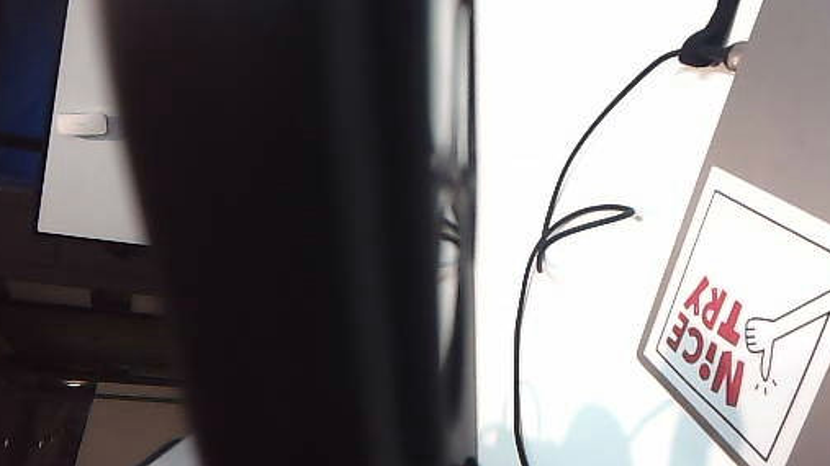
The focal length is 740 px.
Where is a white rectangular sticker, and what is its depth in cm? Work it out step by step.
Location: (768, 280)
Opposite edges: (704, 418), (796, 208)
Size in the image = sqrt((796 - 704)^2 + (418 - 208)^2) = 229 px
True size: about 9.0 cm
Distance = focal length * true size / size in the image = 740 * 9.0 / 229 = 29.1 cm
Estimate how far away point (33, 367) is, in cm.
351.4
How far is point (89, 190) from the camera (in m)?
2.424
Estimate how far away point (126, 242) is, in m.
2.502
